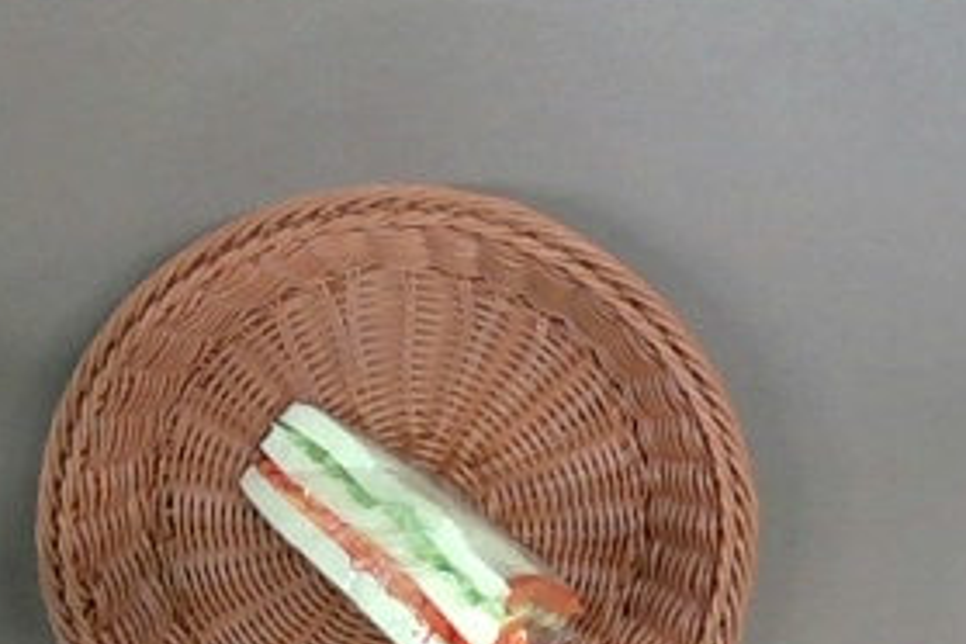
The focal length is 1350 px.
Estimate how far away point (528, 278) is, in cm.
55.1
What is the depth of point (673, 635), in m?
0.57
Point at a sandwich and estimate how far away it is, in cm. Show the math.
Location: (399, 548)
Edges: (355, 605), (448, 498)
Size in the image = sqrt((448 - 355)**2 + (605 - 498)**2) = 142 px
Actual size ~ 5.4 cm
Depth = focal length * actual size / size in the image = 1350 * 5.4 / 142 = 51.3 cm
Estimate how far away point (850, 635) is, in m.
0.61
